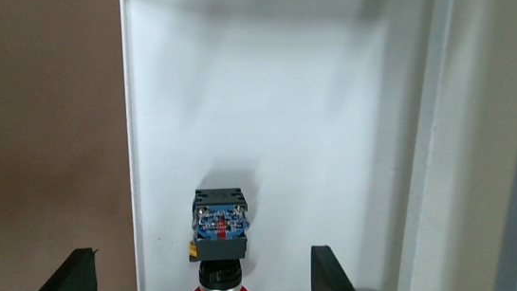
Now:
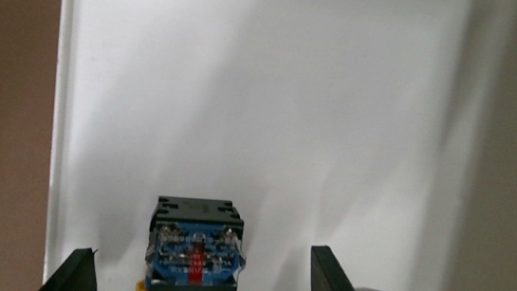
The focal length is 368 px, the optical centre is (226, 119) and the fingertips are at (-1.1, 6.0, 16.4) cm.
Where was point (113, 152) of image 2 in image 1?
[164, 166]
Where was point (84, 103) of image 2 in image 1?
[143, 140]
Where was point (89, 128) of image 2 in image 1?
[148, 154]
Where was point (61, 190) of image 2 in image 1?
[137, 192]
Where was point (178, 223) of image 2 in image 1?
[208, 206]
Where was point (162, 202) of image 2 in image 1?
[198, 193]
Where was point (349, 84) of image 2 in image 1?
[306, 107]
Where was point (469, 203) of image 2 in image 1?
[400, 170]
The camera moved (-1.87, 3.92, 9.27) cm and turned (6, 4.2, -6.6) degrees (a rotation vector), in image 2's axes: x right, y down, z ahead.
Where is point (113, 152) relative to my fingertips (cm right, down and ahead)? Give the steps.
In image 1: (164, 166)
Lens distortion: small
Corrected for the turn = (164, 166) rotated by (-6, -4.2, 6.6) degrees = (127, 197)
Disparity in y = 197 - 152 = 45 px
Pixels from centre = 197 - 119 = 78 px
Depth = (focal length · move down - pixels from centre · move ahead) / disparity = (368 · 3.92 - 78 · 9.27) / 45 = (1442.56 - 723.06) / 45 = 719.5 / 45 = 16.0 cm
Right of the camera = (x - centre x) · depth / focal length = (113 - 226) · 16.0 / 368 = -4.9 cm
Down from the camera = (y - centre y) · depth / focal length = (152 - 119) · 16.0 / 368 = 1.4 cm
From the fingertips = (right, down, depth) - fingertips = (-4.9, 1.4, 16.0) - (-1.1, 6.0, 16.4) = (-3.8, -4.6, -0.4) cm
Between the fingers? no
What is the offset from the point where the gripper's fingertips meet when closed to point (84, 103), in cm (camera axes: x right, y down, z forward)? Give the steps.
In image 1: (143, 140)
Lens distortion: small
Corrected for the turn = (143, 140) rotated by (-6, -4.2, 6.6) degrees = (109, 168)
Disparity in y = 168 - 103 = 65 px
Pixels from centre = 168 - 119 = 49 px
Depth = (focal length · move down - pixels from centre · move ahead) / disparity = (368 · 3.92 - 49 · 9.27) / 65 = (1442.56 - 454.23) / 65 = 988.33 / 65 = 15.2 cm
Right of the camera = (x - centre x) · depth / focal length = (84 - 226) · 15.2 / 368 = -5.9 cm
Down from the camera = (y - centre y) · depth / focal length = (103 - 119) · 15.2 / 368 = -0.7 cm
From the fingertips = (right, down, depth) - fingertips = (-5.9, -0.7, 15.2) - (-1.1, 6.0, 16.4) = (-4.8, -6.7, -1.2) cm
Between the fingers? no
